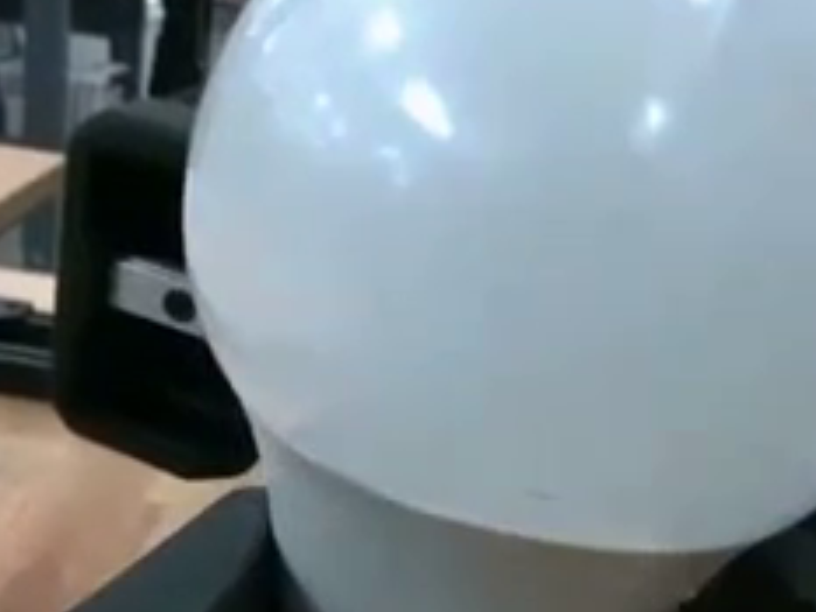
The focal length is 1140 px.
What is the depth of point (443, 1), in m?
0.070
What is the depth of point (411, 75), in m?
0.070
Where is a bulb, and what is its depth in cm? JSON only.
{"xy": [576, 215], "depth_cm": 6.7}
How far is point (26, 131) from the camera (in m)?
2.585
